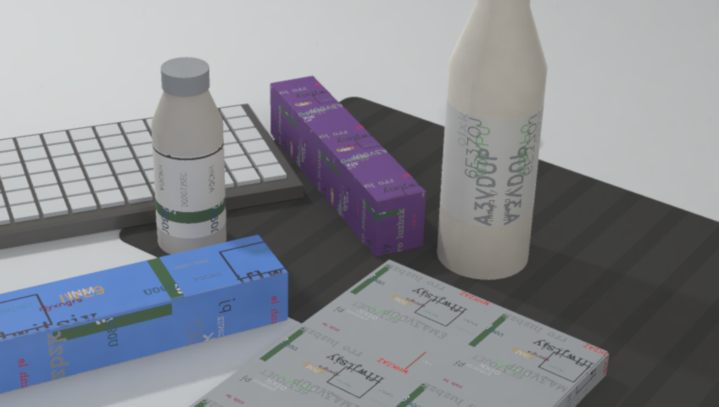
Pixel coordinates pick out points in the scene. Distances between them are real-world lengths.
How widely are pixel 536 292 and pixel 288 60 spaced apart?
14.98 inches

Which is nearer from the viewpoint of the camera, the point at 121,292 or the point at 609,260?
the point at 121,292

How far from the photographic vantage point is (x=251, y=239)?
34.54 inches

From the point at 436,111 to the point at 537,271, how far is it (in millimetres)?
234

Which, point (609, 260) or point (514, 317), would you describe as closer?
point (514, 317)

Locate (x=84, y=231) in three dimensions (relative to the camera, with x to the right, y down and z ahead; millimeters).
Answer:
(-182, 19, 941)

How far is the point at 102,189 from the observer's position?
0.963m

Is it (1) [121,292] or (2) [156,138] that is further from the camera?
(2) [156,138]

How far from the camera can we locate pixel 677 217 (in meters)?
0.984

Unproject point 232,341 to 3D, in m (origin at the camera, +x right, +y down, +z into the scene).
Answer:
(-0.076, 0.082, 0.850)

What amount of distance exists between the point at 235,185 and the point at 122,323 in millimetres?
191

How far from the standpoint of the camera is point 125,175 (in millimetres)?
980

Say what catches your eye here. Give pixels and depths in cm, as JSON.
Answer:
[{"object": "bottle", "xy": [188, 159], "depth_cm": 88.7}]

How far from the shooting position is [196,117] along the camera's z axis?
2.884ft

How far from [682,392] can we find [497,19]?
0.790 ft

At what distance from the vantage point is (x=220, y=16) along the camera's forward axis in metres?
1.265

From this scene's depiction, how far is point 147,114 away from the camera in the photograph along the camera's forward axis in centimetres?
110.0

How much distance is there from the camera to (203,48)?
3.956 ft
